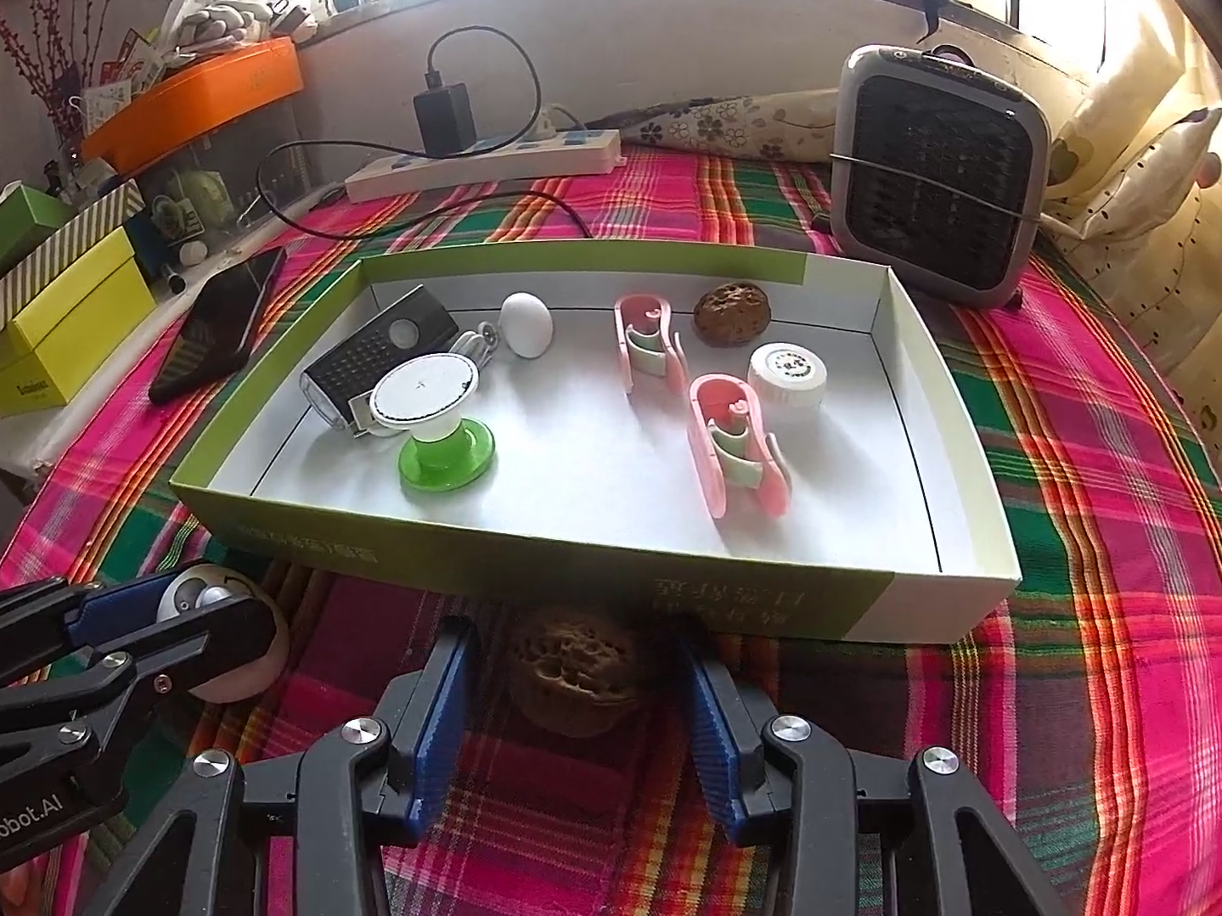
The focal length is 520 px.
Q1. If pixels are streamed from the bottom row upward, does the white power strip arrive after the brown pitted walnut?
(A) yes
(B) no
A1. A

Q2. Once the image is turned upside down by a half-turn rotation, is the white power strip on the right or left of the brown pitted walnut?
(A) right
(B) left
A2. A

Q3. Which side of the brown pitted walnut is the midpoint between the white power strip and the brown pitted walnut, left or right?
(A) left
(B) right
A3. A

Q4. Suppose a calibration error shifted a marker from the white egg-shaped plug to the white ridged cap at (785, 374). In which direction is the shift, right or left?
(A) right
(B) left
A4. A

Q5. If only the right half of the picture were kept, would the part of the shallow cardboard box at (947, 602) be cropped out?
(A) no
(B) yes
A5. A

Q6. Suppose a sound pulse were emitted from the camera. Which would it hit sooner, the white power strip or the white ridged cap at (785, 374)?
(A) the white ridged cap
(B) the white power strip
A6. A

